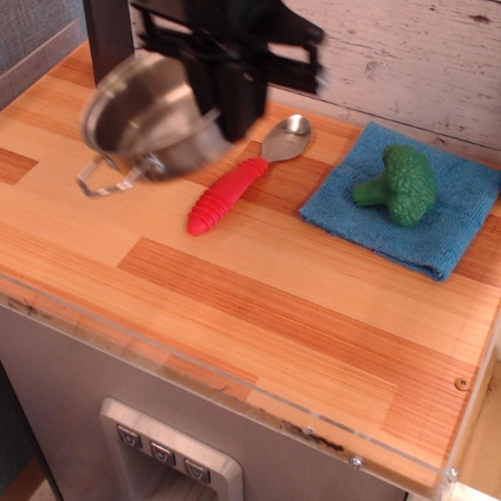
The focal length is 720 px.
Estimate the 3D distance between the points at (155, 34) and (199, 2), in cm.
4.7
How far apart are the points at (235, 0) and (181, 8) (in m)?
0.038
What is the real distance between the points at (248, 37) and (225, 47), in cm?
2.8
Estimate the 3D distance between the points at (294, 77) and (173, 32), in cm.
7.2
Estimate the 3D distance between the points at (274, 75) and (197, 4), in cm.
4.8
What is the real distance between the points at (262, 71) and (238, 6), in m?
0.035
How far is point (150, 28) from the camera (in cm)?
36.4
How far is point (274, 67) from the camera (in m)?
0.335
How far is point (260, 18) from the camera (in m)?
0.331
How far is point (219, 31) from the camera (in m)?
0.326
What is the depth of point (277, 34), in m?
0.320
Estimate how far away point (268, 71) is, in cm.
33.8
